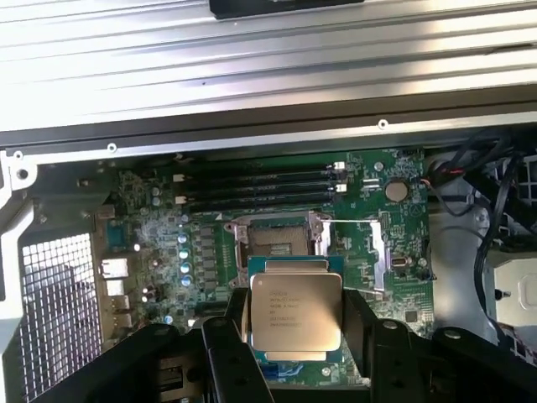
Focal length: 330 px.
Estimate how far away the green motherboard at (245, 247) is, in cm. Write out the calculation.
Actual size ≈ 30.0 cm
Opposite edges: (110, 252), (428, 242)
Size in pixels = √((428 − 110)² + (252 − 242)²) = 318 px
Distance from the camera = focal length × actual size / size in pixels = 330 × 30.0 / 318 = 31.1 cm
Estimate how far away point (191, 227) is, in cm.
31.9
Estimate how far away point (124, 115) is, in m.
0.347
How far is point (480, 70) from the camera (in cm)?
32.9
